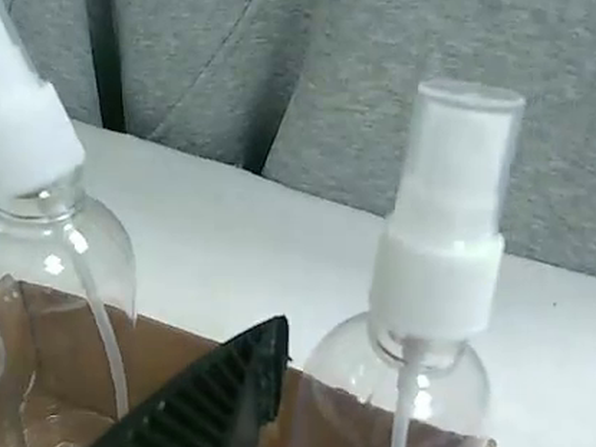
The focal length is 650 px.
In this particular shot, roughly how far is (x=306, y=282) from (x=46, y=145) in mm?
210

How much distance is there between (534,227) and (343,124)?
0.121 metres

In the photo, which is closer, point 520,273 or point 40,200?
point 40,200

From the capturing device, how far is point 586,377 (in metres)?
0.309

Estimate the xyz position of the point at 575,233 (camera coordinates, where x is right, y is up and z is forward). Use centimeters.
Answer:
(15.3, -0.5, 35.0)

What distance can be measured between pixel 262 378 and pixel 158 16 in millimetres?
336

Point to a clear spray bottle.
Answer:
[420, 401]

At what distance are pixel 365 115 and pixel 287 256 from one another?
8.8 cm

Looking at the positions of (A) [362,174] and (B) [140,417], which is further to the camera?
(A) [362,174]

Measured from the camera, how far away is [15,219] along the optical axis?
148 millimetres

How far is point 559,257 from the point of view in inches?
14.16

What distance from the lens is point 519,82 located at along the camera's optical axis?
31.8 centimetres

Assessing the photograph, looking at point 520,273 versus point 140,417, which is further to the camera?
point 520,273

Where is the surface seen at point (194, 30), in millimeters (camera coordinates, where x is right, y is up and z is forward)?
(-61, 115, 399)

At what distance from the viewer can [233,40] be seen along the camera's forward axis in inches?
15.31

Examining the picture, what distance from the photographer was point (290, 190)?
40.5 cm

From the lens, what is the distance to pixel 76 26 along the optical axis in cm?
43.5

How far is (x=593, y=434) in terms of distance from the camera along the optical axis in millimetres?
279
